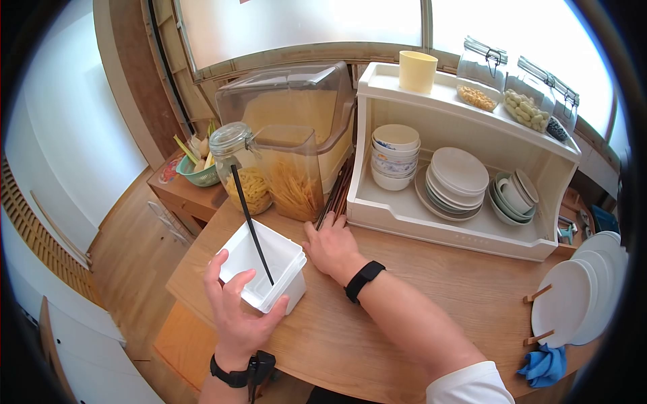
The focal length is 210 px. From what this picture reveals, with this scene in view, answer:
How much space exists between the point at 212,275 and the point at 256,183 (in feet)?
0.89

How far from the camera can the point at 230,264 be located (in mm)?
266

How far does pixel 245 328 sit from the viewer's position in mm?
205

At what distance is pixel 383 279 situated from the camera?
0.842 feet

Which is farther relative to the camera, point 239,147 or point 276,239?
point 239,147

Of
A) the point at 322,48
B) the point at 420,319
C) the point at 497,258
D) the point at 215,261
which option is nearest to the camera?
the point at 420,319

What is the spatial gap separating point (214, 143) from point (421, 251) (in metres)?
0.48

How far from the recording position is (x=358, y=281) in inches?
10.68

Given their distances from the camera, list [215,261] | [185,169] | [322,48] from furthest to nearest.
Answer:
1. [185,169]
2. [322,48]
3. [215,261]

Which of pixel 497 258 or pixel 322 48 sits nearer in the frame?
pixel 497 258

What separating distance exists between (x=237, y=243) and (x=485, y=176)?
50.9cm

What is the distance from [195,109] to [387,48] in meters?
1.18

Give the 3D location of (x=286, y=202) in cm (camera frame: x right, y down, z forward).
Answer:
(-6.7, 0.5, 44.4)

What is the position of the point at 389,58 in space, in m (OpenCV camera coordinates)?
(0.182, -0.360, 0.417)

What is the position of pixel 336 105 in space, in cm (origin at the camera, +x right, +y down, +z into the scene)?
(4.3, -21.2, 43.1)

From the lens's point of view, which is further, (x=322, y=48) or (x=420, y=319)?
(x=322, y=48)

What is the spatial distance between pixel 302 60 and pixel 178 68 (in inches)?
37.66

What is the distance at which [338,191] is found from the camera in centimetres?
51.3

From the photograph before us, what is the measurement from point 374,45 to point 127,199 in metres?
2.58

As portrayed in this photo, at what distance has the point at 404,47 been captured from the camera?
15.31 inches

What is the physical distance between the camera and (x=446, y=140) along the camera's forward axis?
0.47 m

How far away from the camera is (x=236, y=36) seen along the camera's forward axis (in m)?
0.84

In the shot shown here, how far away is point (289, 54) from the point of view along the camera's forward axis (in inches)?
20.01
